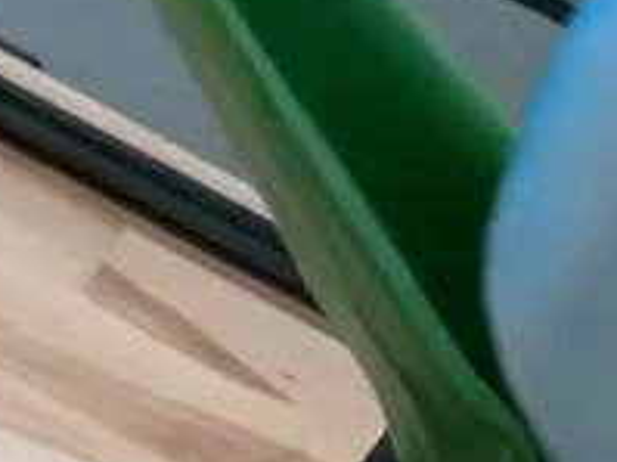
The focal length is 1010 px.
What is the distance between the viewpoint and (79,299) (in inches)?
17.42

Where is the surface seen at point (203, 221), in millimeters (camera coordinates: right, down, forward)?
(-47, -4, 464)

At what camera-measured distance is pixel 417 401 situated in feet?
0.25

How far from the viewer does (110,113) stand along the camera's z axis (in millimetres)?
491

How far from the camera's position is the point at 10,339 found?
0.43 metres

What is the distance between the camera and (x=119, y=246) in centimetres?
46.2

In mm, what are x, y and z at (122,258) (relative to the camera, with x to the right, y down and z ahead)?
(-83, 13, 458)

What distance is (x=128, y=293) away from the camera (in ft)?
1.47

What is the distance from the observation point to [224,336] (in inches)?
17.59

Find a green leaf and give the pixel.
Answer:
[351,224]

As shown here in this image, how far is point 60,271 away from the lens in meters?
0.45
